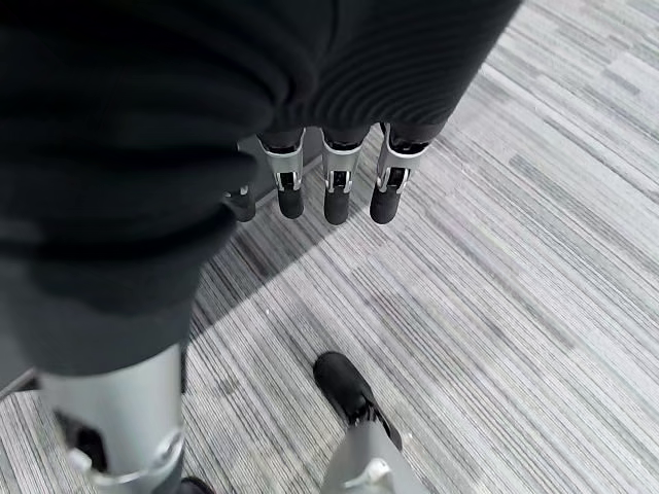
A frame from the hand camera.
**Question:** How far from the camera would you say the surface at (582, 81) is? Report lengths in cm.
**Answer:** Estimated at 68.8 centimetres.

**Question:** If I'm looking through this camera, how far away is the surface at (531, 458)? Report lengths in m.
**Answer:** Its depth is about 0.487 metres.

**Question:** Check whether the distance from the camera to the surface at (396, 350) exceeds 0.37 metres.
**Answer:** Yes

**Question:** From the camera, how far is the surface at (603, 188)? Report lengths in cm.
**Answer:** 60.5 centimetres.

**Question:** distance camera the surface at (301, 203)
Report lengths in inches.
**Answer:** Its depth is about 7.3 inches.

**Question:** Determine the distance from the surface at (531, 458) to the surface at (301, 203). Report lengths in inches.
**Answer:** Close to 21.9 inches.

